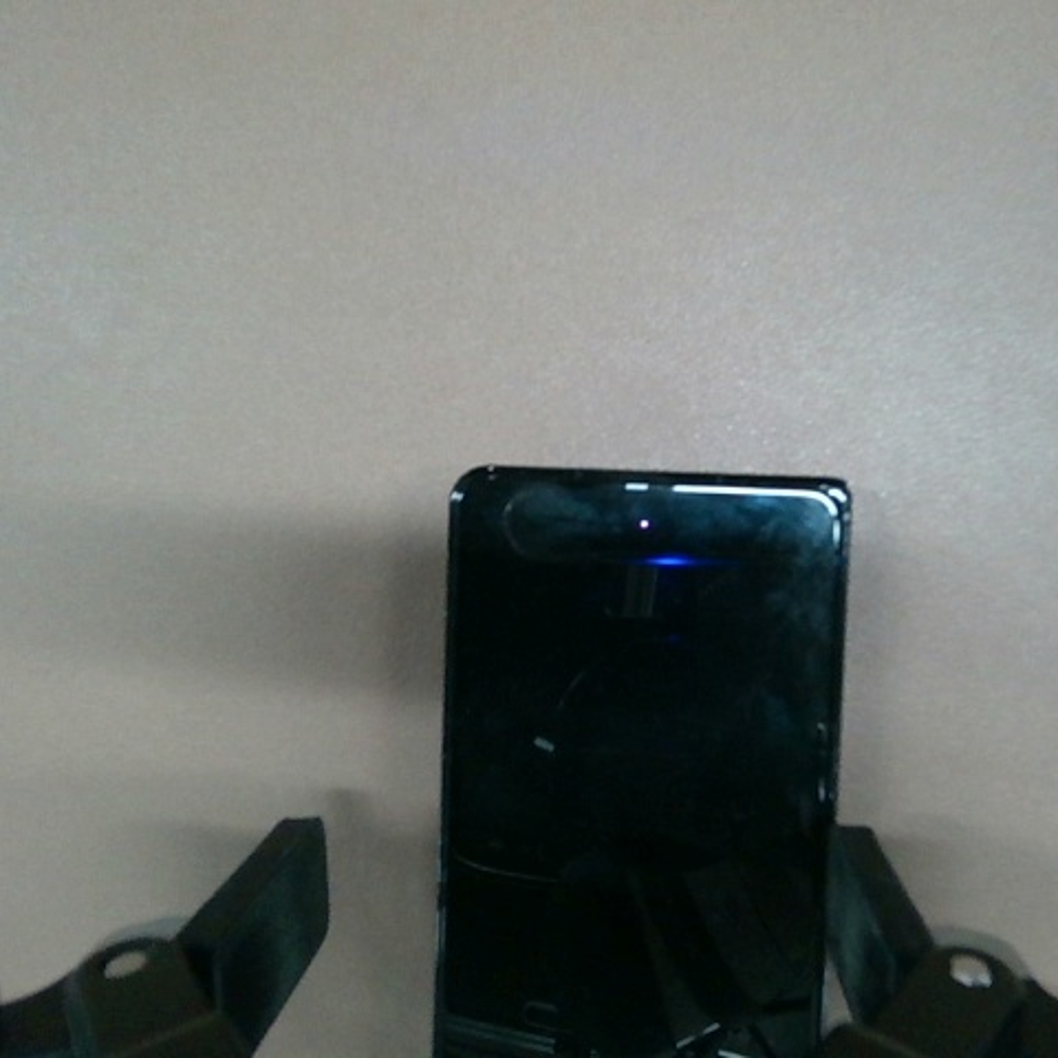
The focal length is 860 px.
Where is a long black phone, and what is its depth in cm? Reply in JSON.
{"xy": [640, 761], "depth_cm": 14.1}
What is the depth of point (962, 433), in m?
0.158
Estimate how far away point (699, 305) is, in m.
0.159
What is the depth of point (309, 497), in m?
0.164
